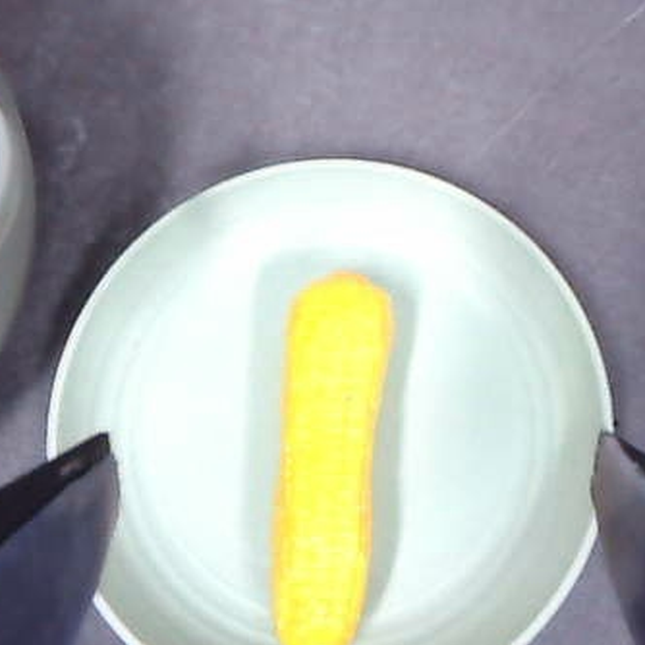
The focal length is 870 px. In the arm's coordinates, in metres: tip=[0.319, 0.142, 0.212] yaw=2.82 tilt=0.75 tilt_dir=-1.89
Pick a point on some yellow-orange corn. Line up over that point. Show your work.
Yellow-orange corn: at (333, 466)
Where the gripper would land: (348, 549)
Error right in the image ≈ -0.005 m
Error up in the image ≈ 0.026 m
Image right, in the arm's axes = (cos(yaw), sin(yaw)) = (cos(2.82), sin(2.82)) = (-0.949, 0.316)
Image up, in the arm's axes = (-sin(yaw), cos(yaw)) = (-0.316, -0.949)
Move = error right * image right + error up * image up = -0.005 * (-0.949, 0.316) + 0.026 * (-0.316, -0.949) = (-0.003, -0.026) m
Goal = tip + move = (0.319, 0.142) + (-0.003, -0.026) = (0.316, 0.116) m
Distance to move = sqrt((-0.003)^2 + (-0.026)^2) = 0.026 m
Lined up already (within 0.02 m)? 0.026 >= 0.02, so no
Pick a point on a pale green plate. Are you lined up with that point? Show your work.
Pale green plate: at (159, 319)
Where the gripper would land: (348, 549)
Error right in the image ≈ -0.074 m
Error up in the image ≈ 0.086 m
Image right, in the arm's axes = (cos(yaw), sin(yaw)) = (cos(2.82), sin(2.82)) = (-0.949, 0.316)
Image up, in the arm's axes = (-sin(yaw), cos(yaw)) = (-0.316, -0.949)
Move = error right * image right + error up * image up = -0.074 * (-0.949, 0.316) + 0.086 * (-0.316, -0.949) = (0.043, -0.105) m
Goal = tip + move = (0.319, 0.142) + (0.043, -0.105) = (0.362, 0.037) m
Distance to move = sqrt(0.043^2 + (-0.105)^2) = 0.113 m
Lined up (within 0.02 m)? 0.113 >= 0.02, so no
